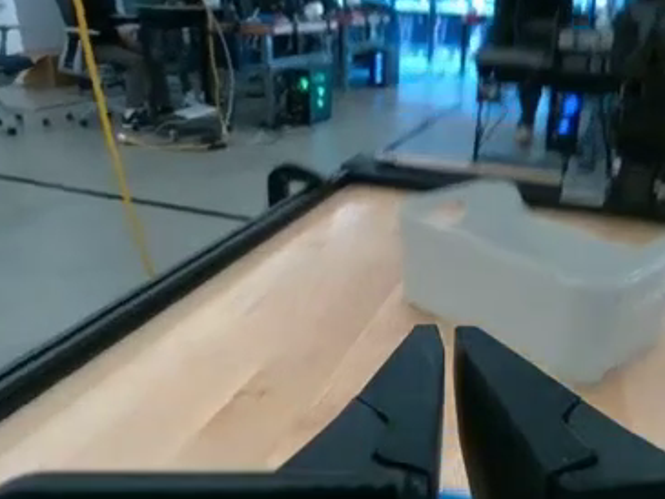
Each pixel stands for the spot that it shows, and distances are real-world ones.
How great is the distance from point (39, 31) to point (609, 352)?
6.14 meters

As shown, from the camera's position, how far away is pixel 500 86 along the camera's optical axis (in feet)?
4.06

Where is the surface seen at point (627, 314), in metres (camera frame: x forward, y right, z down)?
(0.381, 0.199, 0.044)

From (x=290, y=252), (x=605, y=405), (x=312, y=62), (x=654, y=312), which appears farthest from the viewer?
(x=312, y=62)

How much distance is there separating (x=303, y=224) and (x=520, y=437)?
62.2cm

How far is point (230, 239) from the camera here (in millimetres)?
606

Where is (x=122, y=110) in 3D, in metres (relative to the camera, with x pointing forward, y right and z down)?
(5.326, -1.819, -1.222)

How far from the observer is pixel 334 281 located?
1.798ft

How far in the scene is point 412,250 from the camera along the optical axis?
0.49m

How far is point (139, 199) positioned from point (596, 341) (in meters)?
3.40

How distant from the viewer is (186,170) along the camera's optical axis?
408.1 centimetres

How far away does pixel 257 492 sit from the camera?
3.6cm

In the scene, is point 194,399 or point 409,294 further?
point 409,294

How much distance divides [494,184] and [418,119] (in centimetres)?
459.6

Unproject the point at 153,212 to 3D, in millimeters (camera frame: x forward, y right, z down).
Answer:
(3322, -966, -205)

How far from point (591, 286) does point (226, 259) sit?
34.7 centimetres

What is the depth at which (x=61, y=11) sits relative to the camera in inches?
210.09

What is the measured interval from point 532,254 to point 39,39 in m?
5.98

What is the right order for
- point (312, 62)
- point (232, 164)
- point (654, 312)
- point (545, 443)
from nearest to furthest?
point (545, 443)
point (654, 312)
point (232, 164)
point (312, 62)

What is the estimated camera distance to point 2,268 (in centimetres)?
265.9

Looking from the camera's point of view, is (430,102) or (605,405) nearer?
(605,405)

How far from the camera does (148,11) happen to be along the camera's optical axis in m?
4.69

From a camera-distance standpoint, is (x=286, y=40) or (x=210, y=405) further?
(x=286, y=40)
